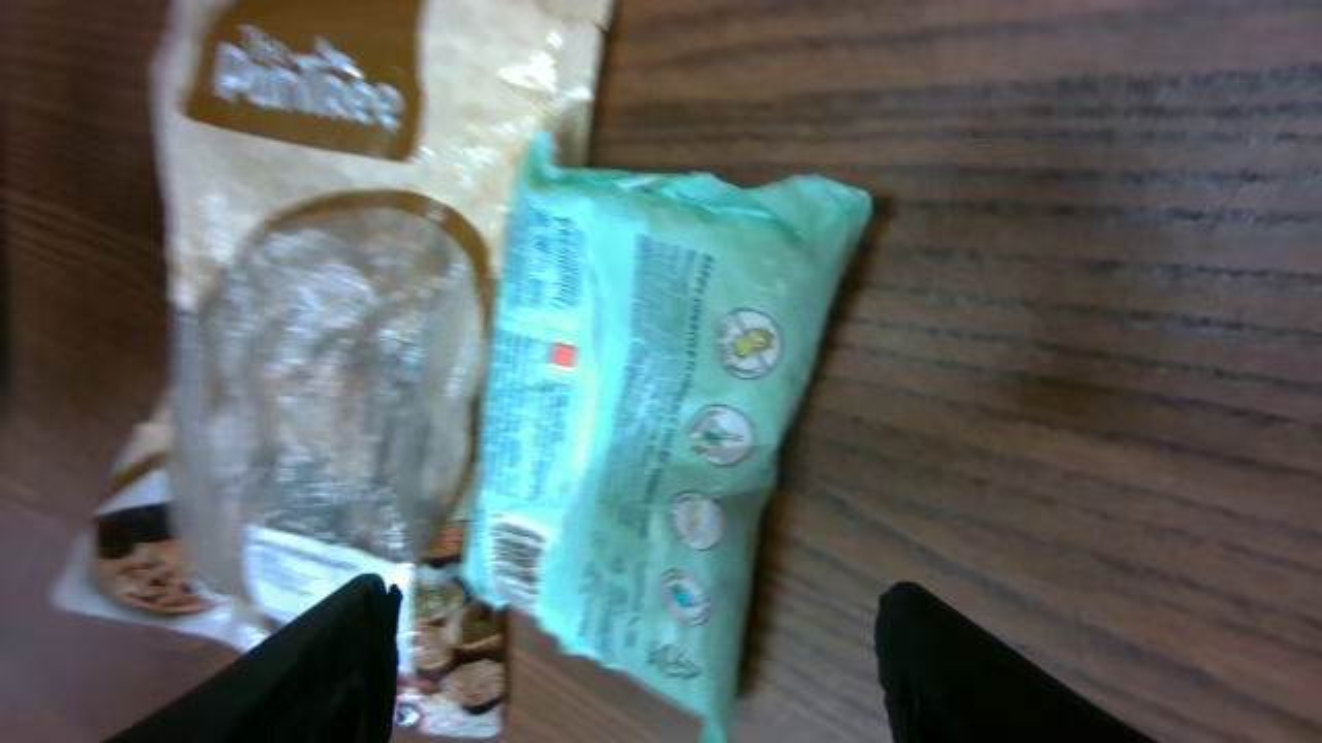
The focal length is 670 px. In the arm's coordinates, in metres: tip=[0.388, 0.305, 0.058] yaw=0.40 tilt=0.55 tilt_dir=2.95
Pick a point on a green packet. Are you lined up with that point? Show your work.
Green packet: at (672, 269)
Going straight down, the gripper lands at: (758, 516)
Gap right in the image: about -0.015 m
Gap up in the image: about 0.049 m
Image right, in the arm's axes = (cos(yaw), sin(yaw)) = (cos(0.40), sin(0.40)) = (0.921, 0.389)
Image up, in the arm's axes = (-sin(yaw), cos(yaw)) = (-0.389, 0.921)
Move = gap right * image right + gap up * image up = -0.015 * (0.921, 0.389) + 0.049 * (-0.389, 0.921) = (-0.033, 0.039) m
Target = tip + move = (0.388, 0.305) + (-0.033, 0.039) = (0.355, 0.344) m
Distance to move = sqrt((-0.033)^2 + 0.039^2) = 0.051 m
Lined up (within 0.02 m)? 0.051 >= 0.02, so no
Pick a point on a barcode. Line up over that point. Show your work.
Barcode: at (517, 543)
Going straight down, the gripper lands at: (758, 516)
Gap right in the image: about -0.062 m
Gap up in the image: about -0.018 m
Image right, in the arm's axes = (cos(yaw), sin(yaw)) = (cos(0.40), sin(0.40)) = (0.921, 0.389)
Image up, in the arm's axes = (-sin(yaw), cos(yaw)) = (-0.389, 0.921)
Move = gap right * image right + gap up * image up = -0.062 * (0.921, 0.389) + (-0.018) * (-0.389, 0.921) = (-0.050, -0.041) m
Target = tip + move = (0.388, 0.305) + (-0.050, -0.041) = (0.338, 0.264) m
Distance to move = sqrt((-0.050)^2 + (-0.041)^2) = 0.065 m
Already lined up (within 0.02 m)? 0.065 >= 0.02, so no
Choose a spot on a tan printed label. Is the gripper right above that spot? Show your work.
Tan printed label: at (304, 81)
Going straight down, the gripper lands at: (758, 516)
Gap right in the image: about -0.122 m
Gap up in the image: about 0.098 m
Image right, in the arm's axes = (cos(yaw), sin(yaw)) = (cos(0.40), sin(0.40)) = (0.921, 0.389)
Image up, in the arm's axes = (-sin(yaw), cos(yaw)) = (-0.389, 0.921)
Move = gap right * image right + gap up * image up = -0.122 * (0.921, 0.389) + 0.098 * (-0.389, 0.921) = (-0.150, 0.043) m
Target = tip + move = (0.388, 0.305) + (-0.150, 0.043) = (0.238, 0.348) m
Distance to move = sqrt((-0.150)^2 + 0.043^2) = 0.156 m
Lined up (within 0.02 m)? 0.156 >= 0.02, so no
